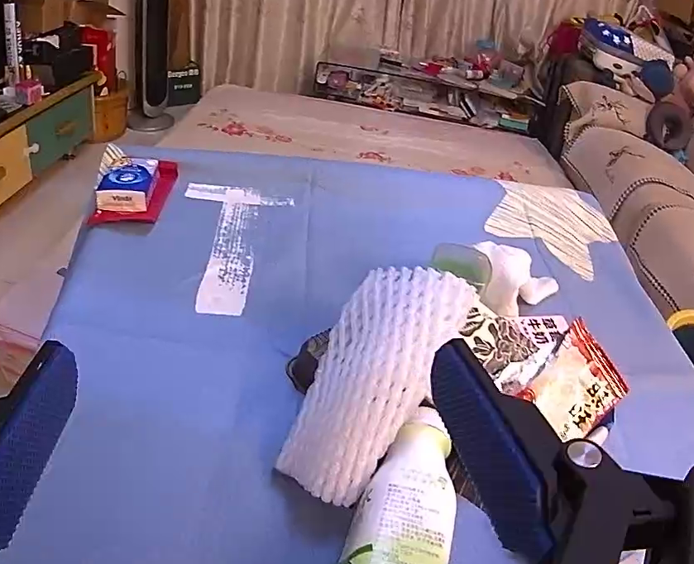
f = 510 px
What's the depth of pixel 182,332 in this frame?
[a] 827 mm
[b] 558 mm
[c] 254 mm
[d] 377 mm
[d] 377 mm
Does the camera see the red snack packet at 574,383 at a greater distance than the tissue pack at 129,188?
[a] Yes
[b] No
[b] No
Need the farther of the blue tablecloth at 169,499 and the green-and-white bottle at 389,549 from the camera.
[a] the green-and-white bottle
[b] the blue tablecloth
[b] the blue tablecloth
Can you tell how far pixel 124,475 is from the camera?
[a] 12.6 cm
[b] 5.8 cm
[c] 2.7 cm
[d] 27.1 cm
[d] 27.1 cm
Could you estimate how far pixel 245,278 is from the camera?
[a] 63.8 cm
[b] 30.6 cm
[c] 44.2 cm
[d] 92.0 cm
[c] 44.2 cm
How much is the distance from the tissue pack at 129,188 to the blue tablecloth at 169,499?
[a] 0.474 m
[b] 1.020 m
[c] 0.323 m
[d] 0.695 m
[c] 0.323 m
